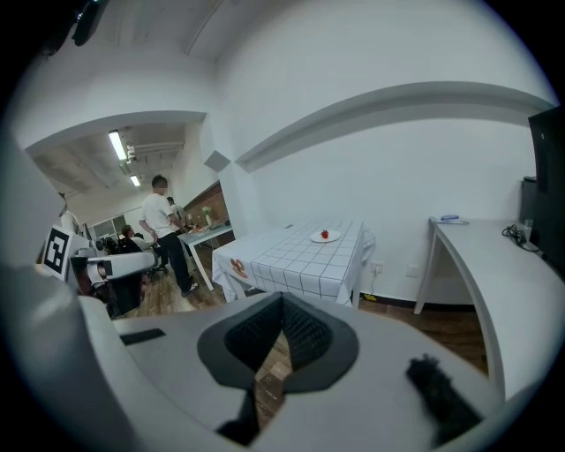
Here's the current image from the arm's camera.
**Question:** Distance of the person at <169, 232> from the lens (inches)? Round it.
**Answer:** 54 in

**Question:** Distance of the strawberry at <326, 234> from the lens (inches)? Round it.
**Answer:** 25 in

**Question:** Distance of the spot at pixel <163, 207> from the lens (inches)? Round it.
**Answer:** 49 in

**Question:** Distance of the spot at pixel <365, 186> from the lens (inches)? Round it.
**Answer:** 29 in

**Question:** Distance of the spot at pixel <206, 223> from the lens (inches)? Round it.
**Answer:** 115 in

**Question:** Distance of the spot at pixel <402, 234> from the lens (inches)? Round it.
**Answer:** 27 in

